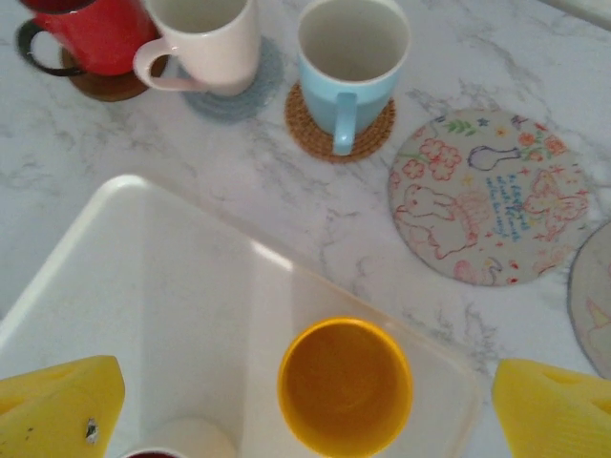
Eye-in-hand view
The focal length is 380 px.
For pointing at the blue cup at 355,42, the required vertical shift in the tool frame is up.
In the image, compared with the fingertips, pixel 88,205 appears higher.
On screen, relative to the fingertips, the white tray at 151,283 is higher.
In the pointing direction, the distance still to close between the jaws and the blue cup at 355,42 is 274 mm.
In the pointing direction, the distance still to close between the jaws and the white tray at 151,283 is 213 mm.
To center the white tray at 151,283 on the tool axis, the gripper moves 140 mm left and 109 mm down.
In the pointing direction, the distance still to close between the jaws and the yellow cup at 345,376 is 160 mm.
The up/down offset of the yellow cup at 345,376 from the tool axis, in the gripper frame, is 163 mm down.
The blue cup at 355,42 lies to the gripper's right.
